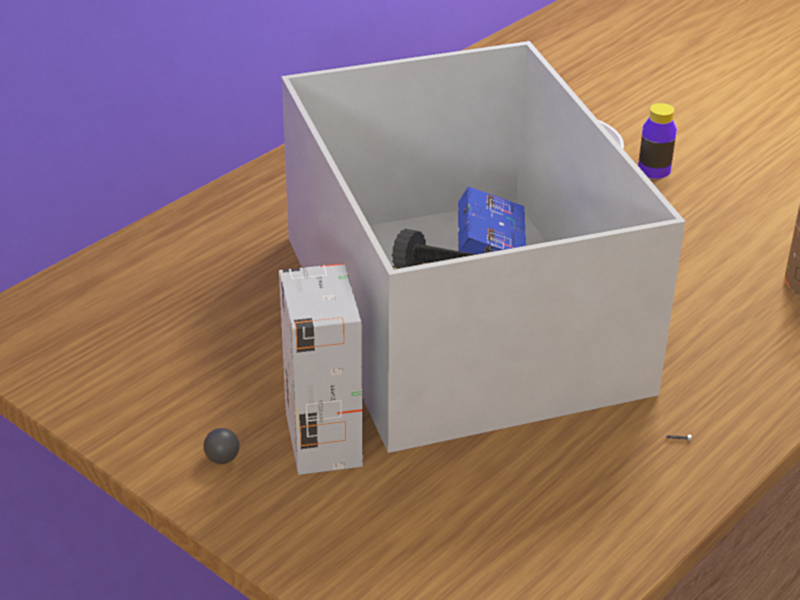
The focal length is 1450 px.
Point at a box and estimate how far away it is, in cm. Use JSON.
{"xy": [322, 367], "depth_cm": 135.8}
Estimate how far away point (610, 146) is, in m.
1.528
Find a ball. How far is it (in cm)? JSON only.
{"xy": [221, 446], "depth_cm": 142.2}
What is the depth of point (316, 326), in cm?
132.9
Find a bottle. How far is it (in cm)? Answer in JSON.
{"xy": [658, 142], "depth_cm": 185.2}
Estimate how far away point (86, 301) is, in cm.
165.9
